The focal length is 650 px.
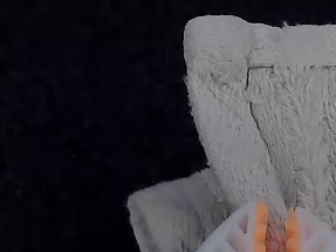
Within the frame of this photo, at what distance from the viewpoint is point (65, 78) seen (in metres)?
0.204

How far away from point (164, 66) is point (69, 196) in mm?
54

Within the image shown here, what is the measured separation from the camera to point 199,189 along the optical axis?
156mm

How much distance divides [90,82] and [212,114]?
0.065 meters

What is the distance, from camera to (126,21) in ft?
0.706

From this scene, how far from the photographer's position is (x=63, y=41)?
209 millimetres

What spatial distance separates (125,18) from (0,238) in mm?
85

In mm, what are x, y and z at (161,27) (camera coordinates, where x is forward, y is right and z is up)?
(216, -3, 33)

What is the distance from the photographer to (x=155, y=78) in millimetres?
208

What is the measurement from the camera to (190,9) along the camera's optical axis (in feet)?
0.723

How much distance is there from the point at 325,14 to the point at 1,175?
12.8 cm

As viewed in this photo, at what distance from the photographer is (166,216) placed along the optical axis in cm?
15.1

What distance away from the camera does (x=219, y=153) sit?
148 millimetres

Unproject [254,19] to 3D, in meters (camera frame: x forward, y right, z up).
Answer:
(0.222, 0.030, 0.037)

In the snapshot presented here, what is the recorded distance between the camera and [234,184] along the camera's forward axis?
5.71 inches

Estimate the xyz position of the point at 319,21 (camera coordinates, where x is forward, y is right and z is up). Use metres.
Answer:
(0.226, 0.054, 0.038)
